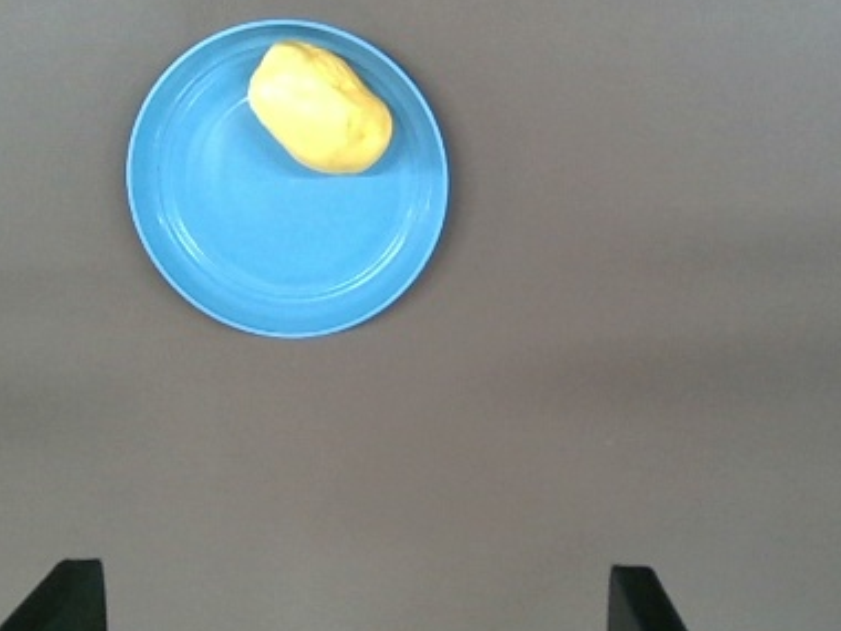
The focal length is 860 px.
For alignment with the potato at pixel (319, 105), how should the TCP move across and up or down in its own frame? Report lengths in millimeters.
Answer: left: 44, up: 117
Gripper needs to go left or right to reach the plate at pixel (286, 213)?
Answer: left
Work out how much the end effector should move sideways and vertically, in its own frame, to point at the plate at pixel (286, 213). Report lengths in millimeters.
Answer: left: 73, up: 53
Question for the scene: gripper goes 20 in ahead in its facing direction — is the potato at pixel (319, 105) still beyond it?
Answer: no
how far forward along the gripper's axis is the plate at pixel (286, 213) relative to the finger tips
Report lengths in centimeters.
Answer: 39.9
